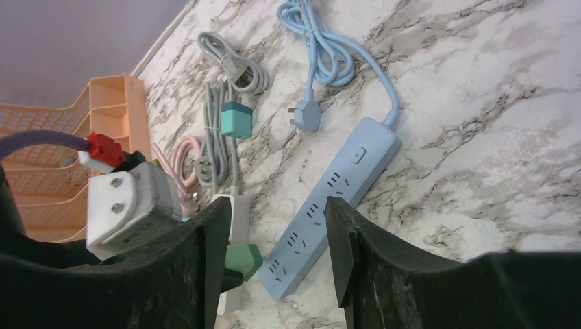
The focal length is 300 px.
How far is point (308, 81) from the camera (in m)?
0.353
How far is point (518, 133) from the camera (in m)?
0.249
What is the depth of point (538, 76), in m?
0.246
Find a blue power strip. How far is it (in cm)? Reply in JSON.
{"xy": [370, 149], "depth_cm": 29.7}
